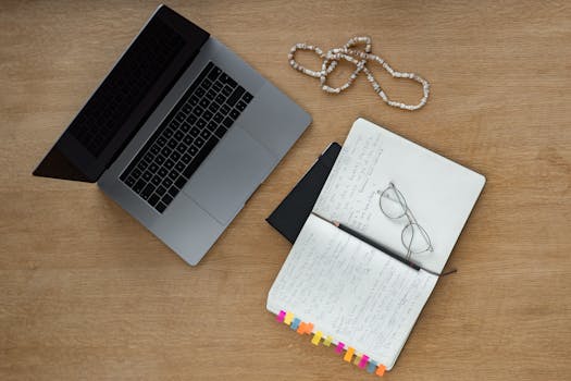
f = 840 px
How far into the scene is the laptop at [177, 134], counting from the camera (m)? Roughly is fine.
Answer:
1.5 m.
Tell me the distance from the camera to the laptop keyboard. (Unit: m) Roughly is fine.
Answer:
1.5 m.
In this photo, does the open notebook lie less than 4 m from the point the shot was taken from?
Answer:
Yep.
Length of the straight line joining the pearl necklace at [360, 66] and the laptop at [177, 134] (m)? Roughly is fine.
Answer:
0.4 m.
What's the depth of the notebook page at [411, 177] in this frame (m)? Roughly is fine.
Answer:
1.5 m.
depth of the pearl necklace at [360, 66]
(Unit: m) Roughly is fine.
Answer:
1.5 m.
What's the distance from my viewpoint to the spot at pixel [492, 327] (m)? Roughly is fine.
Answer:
1.4 m.
